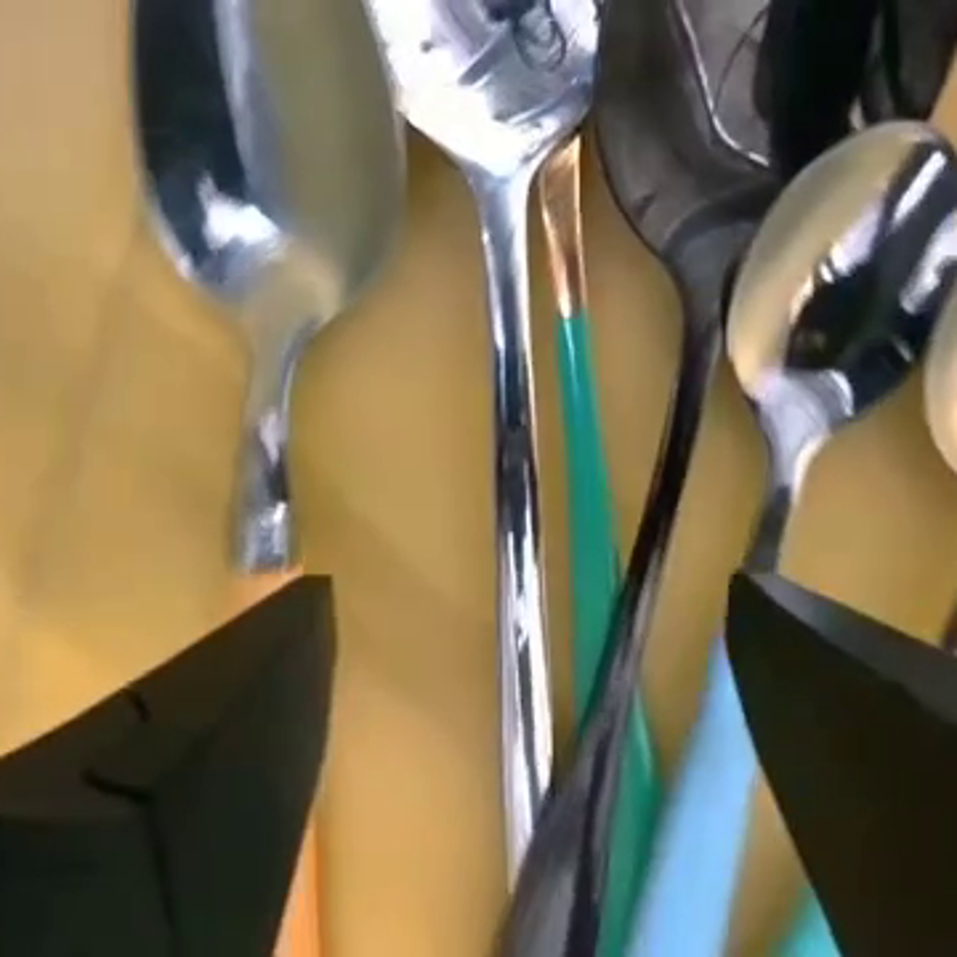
### What distance is the spoon near (487, 57) from the robot's fingertips?
a: 0.318 m
b: 0.071 m
c: 0.671 m
d: 0.151 m
b

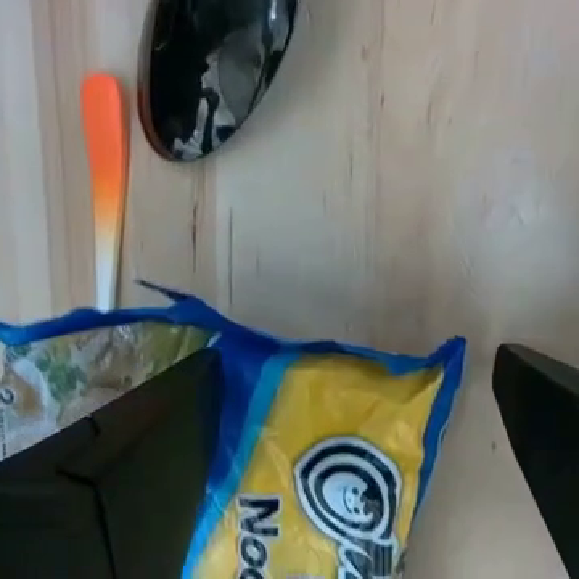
### What distance is the black spoon near (216, 41) from the robot's fingertips?
a: 0.082 m
b: 0.260 m
c: 0.146 m
d: 0.046 m
a

